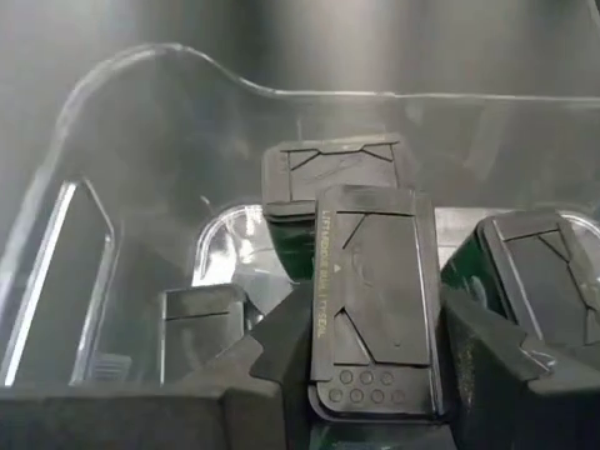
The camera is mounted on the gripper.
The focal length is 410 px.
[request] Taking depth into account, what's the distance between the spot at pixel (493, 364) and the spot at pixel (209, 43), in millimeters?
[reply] About 282 millimeters, straight-line.
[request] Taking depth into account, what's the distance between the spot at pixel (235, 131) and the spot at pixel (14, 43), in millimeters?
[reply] About 176 millimeters, straight-line.
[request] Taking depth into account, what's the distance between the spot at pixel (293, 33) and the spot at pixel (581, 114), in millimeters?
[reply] About 201 millimeters, straight-line.
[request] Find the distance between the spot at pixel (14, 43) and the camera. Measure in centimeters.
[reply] Roughly 29.7 centimeters from the viewpoint.
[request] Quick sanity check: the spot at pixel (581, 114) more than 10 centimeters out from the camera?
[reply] Yes
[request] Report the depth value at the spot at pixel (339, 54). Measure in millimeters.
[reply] I'd say 275 millimeters.
